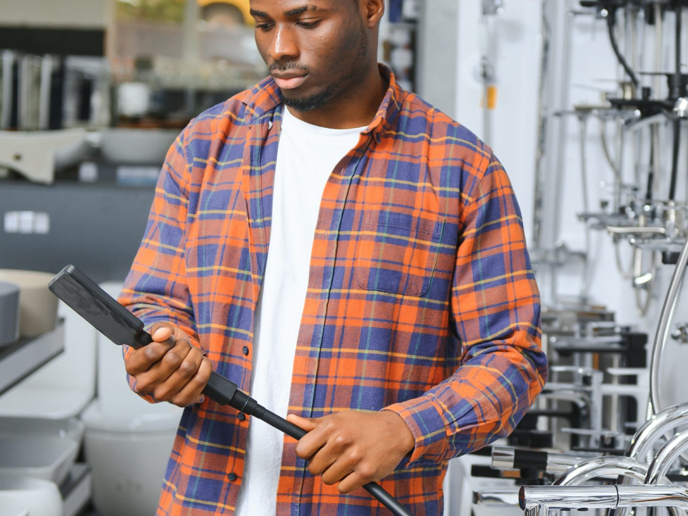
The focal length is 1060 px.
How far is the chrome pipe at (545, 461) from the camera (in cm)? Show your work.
Endpoints: (490, 446), (599, 455)
Physical size ≈ 14.3 cm
Apparent size = sqrt((599 - 490)^2 + (455 - 446)^2) = 109 px
Depth = focal length * physical size / apparent size = 1060 * 14.3 / 109 = 139.1 cm
